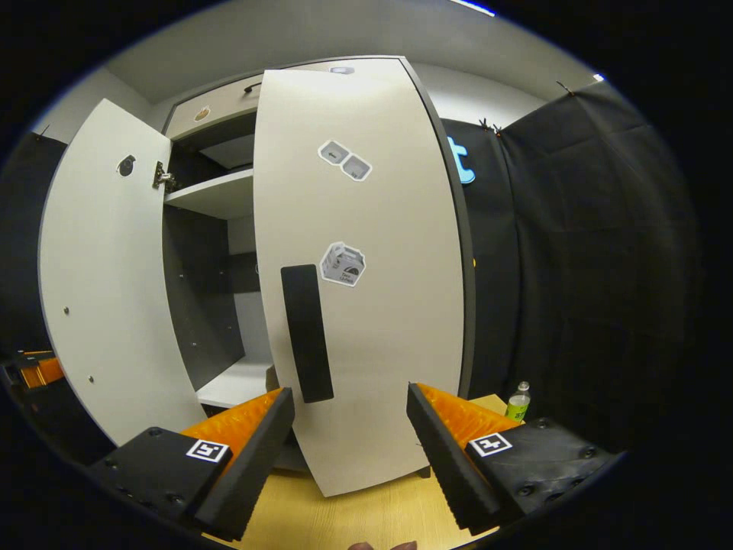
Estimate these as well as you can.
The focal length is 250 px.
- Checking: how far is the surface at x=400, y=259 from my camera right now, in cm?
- 30.3 centimetres.
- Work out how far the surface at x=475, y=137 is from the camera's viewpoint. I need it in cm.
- 95.2 centimetres.
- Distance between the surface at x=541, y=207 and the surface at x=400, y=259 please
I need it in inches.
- 36.8 inches.
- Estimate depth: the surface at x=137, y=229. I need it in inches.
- 9.8 inches.
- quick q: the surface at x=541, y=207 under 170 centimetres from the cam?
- Yep.
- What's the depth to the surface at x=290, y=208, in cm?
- 27.9 centimetres.
